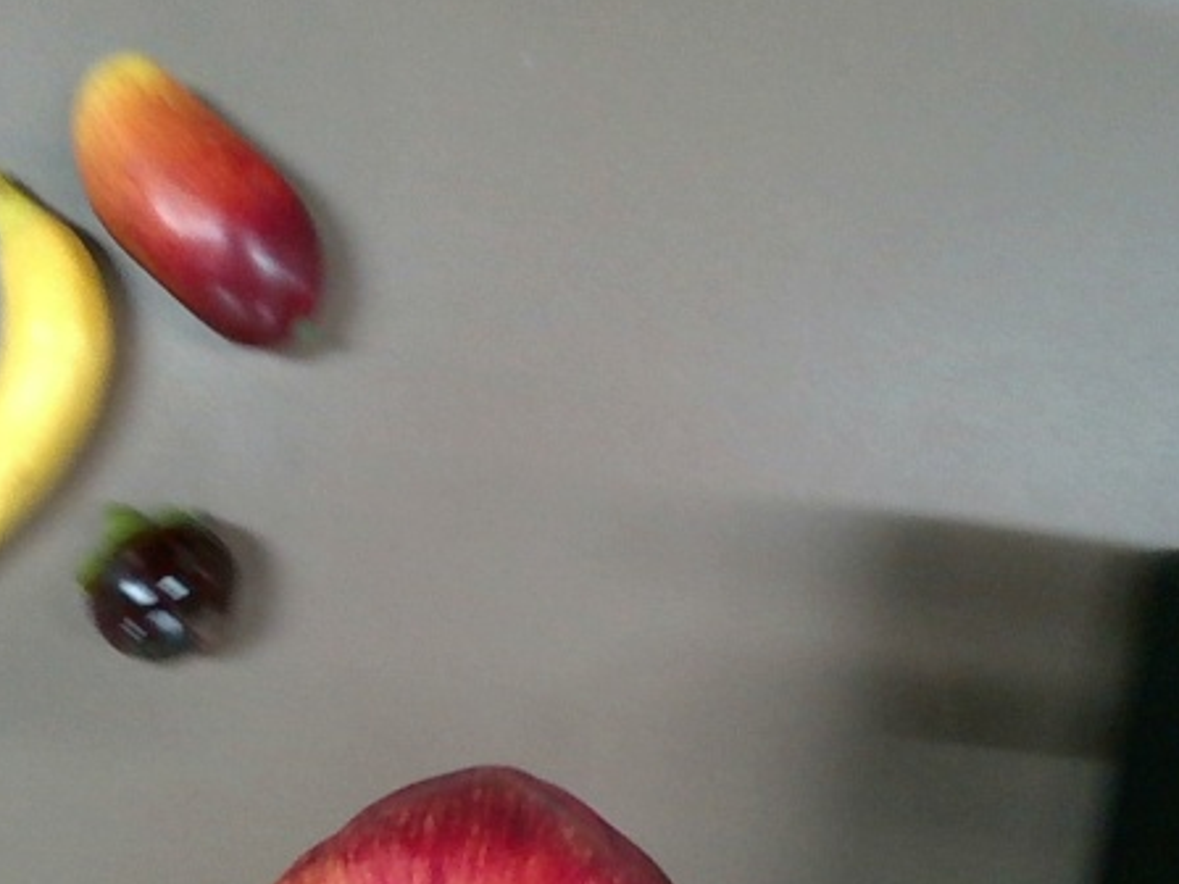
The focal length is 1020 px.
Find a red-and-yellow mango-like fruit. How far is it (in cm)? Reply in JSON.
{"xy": [182, 190], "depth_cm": 37.5}
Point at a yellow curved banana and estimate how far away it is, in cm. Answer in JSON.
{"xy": [25, 427], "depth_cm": 40.6}
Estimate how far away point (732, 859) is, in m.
0.487
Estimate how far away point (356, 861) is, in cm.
13.5
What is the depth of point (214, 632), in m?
0.421
